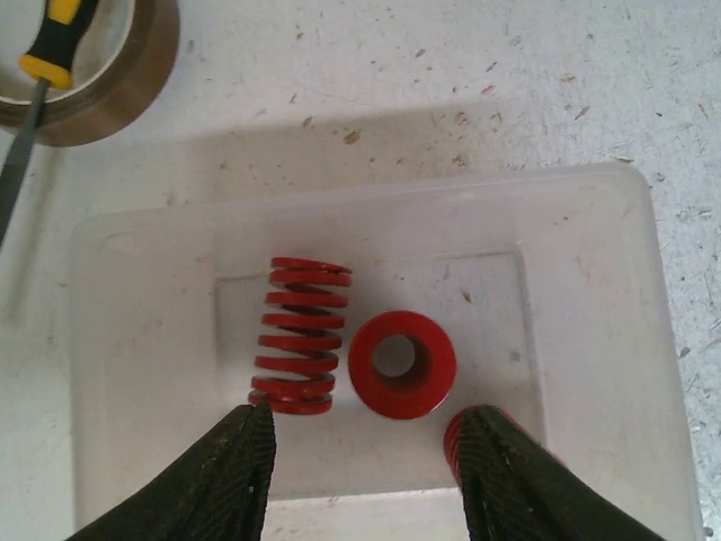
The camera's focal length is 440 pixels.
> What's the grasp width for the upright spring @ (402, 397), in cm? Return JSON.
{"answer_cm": 2.9}
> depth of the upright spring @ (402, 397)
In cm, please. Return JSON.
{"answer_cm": 11.8}
